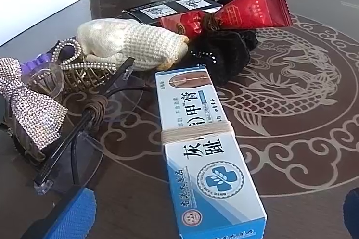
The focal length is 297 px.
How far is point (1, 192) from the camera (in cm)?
15.3
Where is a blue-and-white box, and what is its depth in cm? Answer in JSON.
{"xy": [208, 153], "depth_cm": 16.3}
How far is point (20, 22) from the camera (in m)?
0.34
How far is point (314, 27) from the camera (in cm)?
38.4
